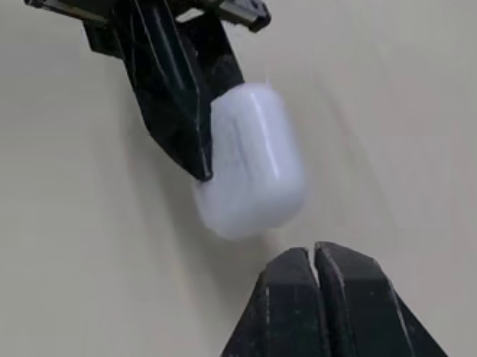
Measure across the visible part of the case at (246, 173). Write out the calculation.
True size ≈ 5.0 cm
Edge pixels: (224, 95), (263, 231)
Size in the image = √((263 - 224)² + (231 - 95)²) = 141 px
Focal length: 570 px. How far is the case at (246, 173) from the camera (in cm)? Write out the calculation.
Distance = focal length × true size / size in the image = 570 × 5.0 / 141 = 20.2 cm
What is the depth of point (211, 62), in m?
0.23
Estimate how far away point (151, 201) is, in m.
0.29
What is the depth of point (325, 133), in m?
0.34
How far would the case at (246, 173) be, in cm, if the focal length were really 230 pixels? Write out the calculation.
Distance = focal length × true size / size in the image = 230 × 5.0 / 141 = 8.2 cm
